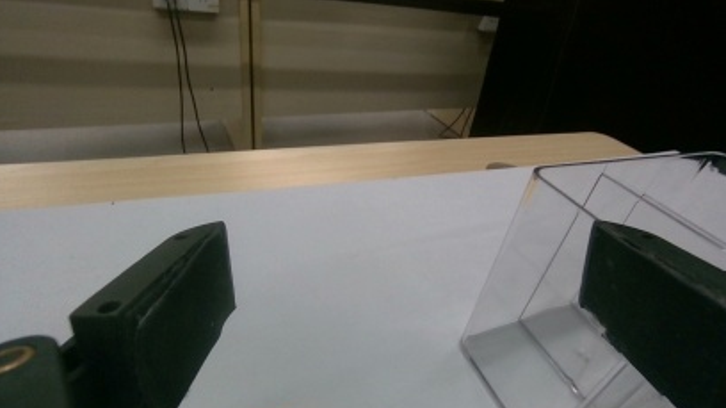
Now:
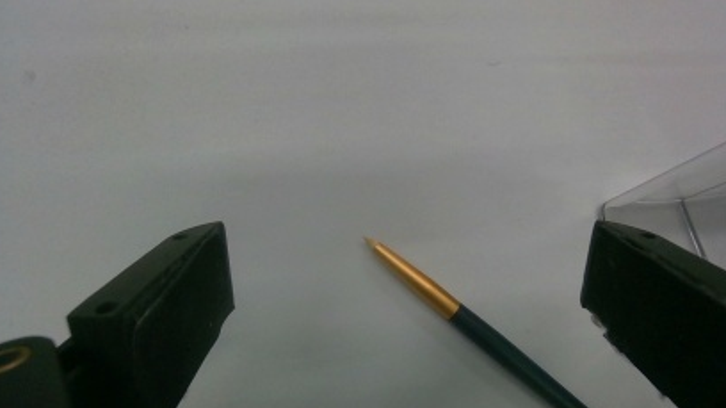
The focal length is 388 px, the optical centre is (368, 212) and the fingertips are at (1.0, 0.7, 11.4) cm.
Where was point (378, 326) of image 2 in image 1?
out of view
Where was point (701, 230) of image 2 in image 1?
[544, 340]
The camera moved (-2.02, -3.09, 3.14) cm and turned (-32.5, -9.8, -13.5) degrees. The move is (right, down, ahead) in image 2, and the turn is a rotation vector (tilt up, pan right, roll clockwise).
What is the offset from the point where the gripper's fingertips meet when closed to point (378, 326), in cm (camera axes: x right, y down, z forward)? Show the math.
Match in image 1: out of view, so can't triangulate
Depth ≈ 13.1 cm
Right of the camera = (x − centre x) × depth / focal length = (378 − 368) × 13.1 / 388 = 0.3 cm
Down from the camera = (y − centre y) × depth / focal length = (326 − 212) × 13.1 / 388 = 3.8 cm
From the fingertips = (right, down, depth) − fingertips = (0.3, 3.8, 13.1) − (1.0, 0.7, 11.4) = (-0.7, 3.1, 1.7) cm
Between the fingers? no
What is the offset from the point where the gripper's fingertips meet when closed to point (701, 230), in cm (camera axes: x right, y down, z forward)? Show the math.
Match in image 1: (544, 340)
Lens distortion: small
Corrected for the turn = (544, 340) rotated by (32.5, 9.8, 13.5) degrees = (609, 164)
Parallax in x = 609 − 701 = -92 px
Pixels from centre = 609 − 368 = 241 px
Depth = (focal length × move right − pixels from centre × move ahead) / parallax = (388 × (-2.02) − 241 × 3.14) / (-92) = (-783.76 − 756.74) / (-92) = -1540.5 / (-92) = 16.7 cm
Right of the camera ≈ 14.5 cm
Down from the camera ≈ 0.8 cm
From the fingertips = (right, down, depth) − fingertips = (14.5, 0.8, 16.7) − (1.0, 0.7, 11.4) = (13.5, 0.1, 5.3) cm
Between the fingers? no
